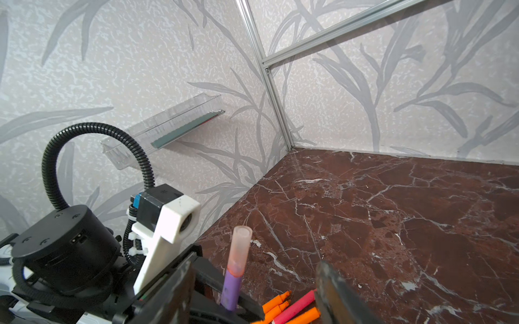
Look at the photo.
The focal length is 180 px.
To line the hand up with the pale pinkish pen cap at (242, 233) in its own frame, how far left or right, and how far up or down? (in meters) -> 0.007 to the left / 0.027 down
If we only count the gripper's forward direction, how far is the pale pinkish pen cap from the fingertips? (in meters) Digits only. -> 0.047
